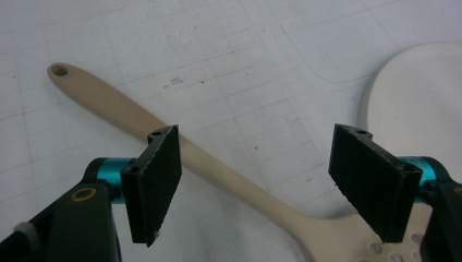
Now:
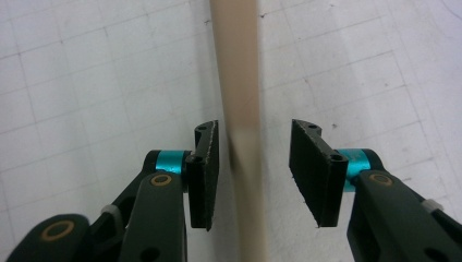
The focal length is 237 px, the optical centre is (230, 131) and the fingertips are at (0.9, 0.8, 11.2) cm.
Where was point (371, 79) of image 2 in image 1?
[276, 116]
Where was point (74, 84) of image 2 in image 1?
[66, 132]
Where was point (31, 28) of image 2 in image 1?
[35, 96]
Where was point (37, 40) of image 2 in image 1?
[39, 103]
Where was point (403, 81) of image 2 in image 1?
[297, 116]
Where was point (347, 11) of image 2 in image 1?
[256, 77]
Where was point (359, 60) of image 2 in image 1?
[267, 105]
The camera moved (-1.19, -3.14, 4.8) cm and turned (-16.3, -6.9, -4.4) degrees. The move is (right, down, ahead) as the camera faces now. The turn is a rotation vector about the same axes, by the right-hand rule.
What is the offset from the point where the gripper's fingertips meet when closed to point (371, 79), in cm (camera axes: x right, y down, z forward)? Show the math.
Match in image 1: (276, 116)
Lens distortion: small
Without the rotation = (276, 116) rotated by (16.3, 6.9, 4.4) degrees = (314, 49)
Shift in x = 314 − 371 = -57 px
Pixels from centre = 314 − 230 = 84 px
Depth = (focal length × move right − pixels from centre × move ahead) / shift = (237 × (-1.19) − 84 × 4.8) / (-57) = (-282.03 − 403.2) / (-57) = -685.23 / (-57) = 12.0 cm
Right of the camera = (x − centre x) × depth / focal length = (371 − 230) × 12.0 / 237 = 7.1 cm
Down from the camera = (y − centre y) × depth / focal length = (79 − 131) × 12.0 / 237 = -2.6 cm
From the fingertips = (right, down, depth) − fingertips = (7.1, -2.6, 12.0) − (0.9, 0.8, 11.2) = (6.2, -3.4, 0.8) cm
Between the fingers? no
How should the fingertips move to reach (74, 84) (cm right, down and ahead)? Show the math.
Match in image 1: (66, 132)
Lens distortion: small
Without the rotation = (66, 132) rotated by (16.3, 6.9, 4.4) degrees = (102, 54)
Shift in y = 54 − 84 = -30 px
Pixels from centre = 54 − 131 = -77 px
Depth = (focal length × move down − pixels from centre × move ahead) / shift = (237 × (-3.14) − (-77) × 4.8) / (-30) = (-744.18 − (-369.6)) / (-30) = -374.58 / (-30) = 12.5 cm
Right of the camera = (x − centre x) × depth / focal length = (74 − 230) × 12.5 / 237 = -8.2 cm
Down from the camera = (y − centre y) × depth / focal length = (84 − 131) × 12.5 / 237 = -2.5 cm
From the fingertips = (right, down, depth) − fingertips = (-8.2, -2.5, 12.5) − (0.9, 0.8, 11.2) = (-9.1, -3.3, 1.3) cm
Between the fingers? no
